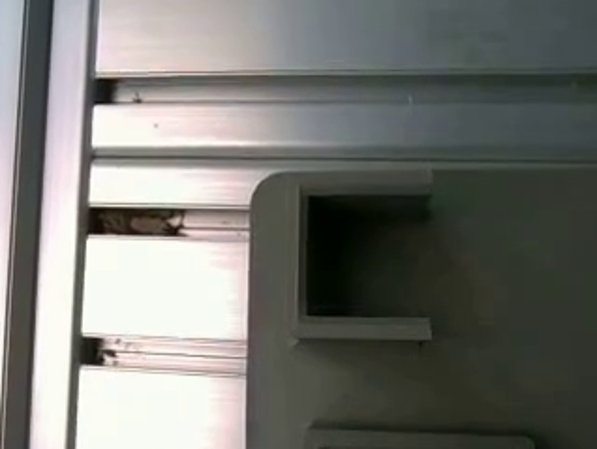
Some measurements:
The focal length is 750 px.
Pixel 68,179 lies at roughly 8.7 inches from the camera.
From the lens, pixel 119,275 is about 8.5 inches away.
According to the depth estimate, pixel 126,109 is 8.9 inches from the camera.
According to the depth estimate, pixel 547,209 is 7.6 inches from the camera.
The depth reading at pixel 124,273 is 8.5 inches.
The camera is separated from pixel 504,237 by 7.7 inches.
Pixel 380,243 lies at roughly 7.8 inches from the camera.
